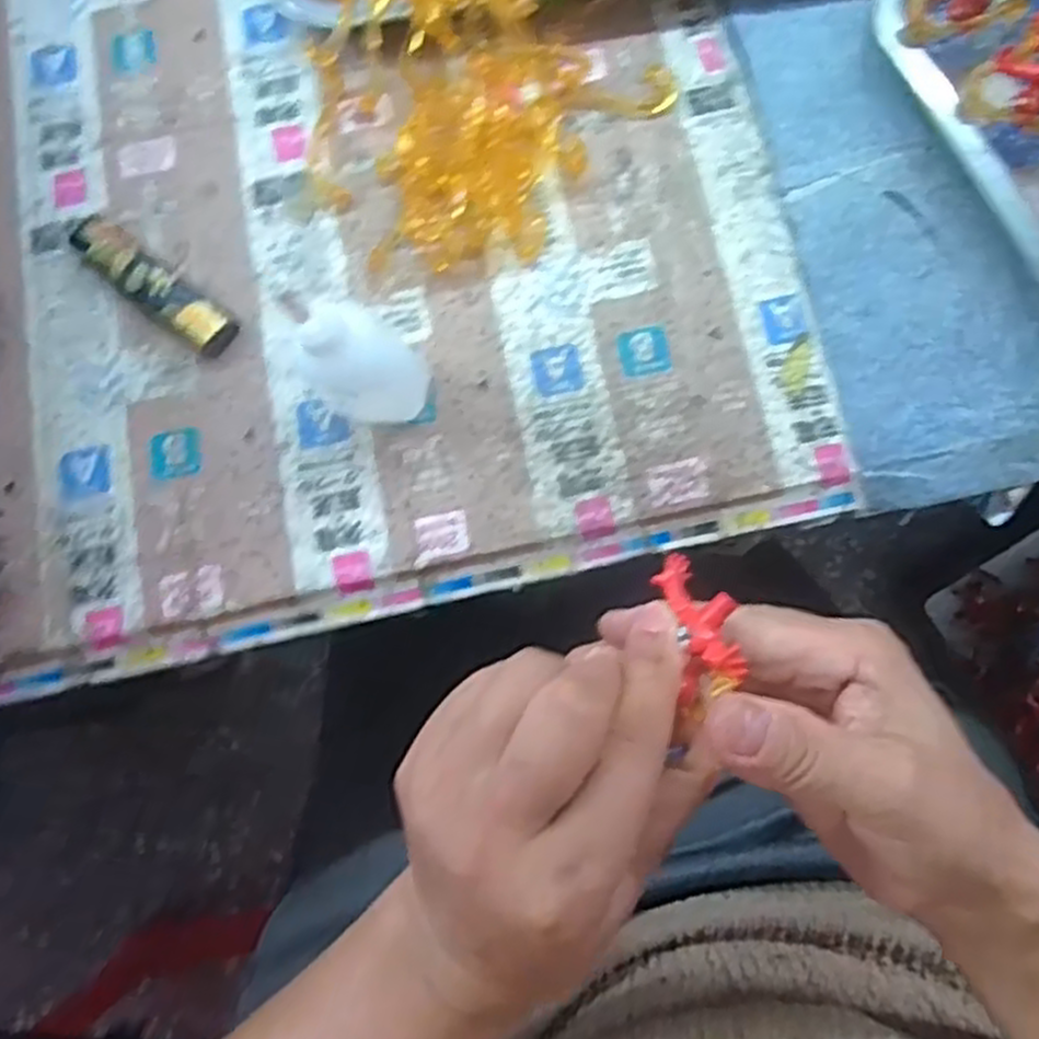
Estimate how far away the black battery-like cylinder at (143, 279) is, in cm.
35.1
